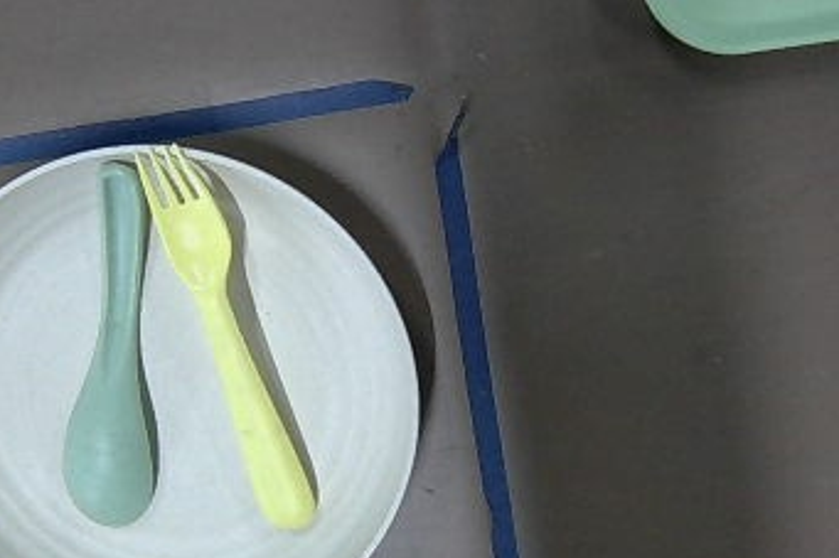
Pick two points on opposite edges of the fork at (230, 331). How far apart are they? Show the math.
Actual size ≈ 15.8 cm
Edge pixels: (163, 149), (302, 527)
Size in the image = √((302 − 163)² + (527 − 149)²) = 403 px
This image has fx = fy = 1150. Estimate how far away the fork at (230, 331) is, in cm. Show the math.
Distance from the camera = focal length × actual size / size in the image = 1150 × 15.8 / 403 = 45.1 cm
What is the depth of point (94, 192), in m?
0.44
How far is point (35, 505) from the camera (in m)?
0.47
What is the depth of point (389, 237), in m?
0.45
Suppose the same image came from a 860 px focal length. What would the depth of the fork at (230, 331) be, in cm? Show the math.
Distance from the camera = focal length × actual size / size in the image = 860 × 15.8 / 403 = 33.7 cm
